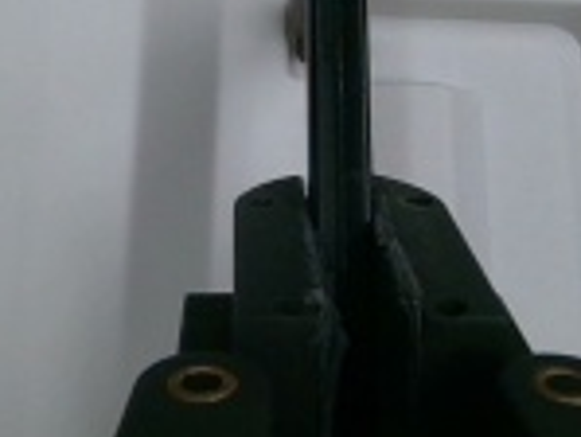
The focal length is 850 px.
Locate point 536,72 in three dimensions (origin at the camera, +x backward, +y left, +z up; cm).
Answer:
(-15.4, -4.4, 2.6)

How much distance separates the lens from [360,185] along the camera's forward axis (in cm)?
10.0

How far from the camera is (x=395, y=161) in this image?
0.136 meters

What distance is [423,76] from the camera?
0.487 feet

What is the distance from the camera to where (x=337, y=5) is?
106mm

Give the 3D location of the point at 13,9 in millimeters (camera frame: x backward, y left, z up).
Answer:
(-135, 45, 34)

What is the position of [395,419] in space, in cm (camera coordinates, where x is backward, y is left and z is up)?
(-8.3, -1.0, -1.9)

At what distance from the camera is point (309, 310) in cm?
8.1

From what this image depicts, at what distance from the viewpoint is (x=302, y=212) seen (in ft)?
0.329

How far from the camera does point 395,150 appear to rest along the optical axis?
0.136m

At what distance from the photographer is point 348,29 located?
10.5cm

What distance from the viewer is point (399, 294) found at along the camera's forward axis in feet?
0.275
